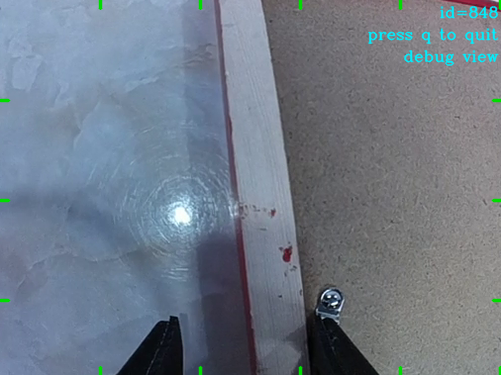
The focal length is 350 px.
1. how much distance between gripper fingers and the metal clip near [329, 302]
~2.8 cm
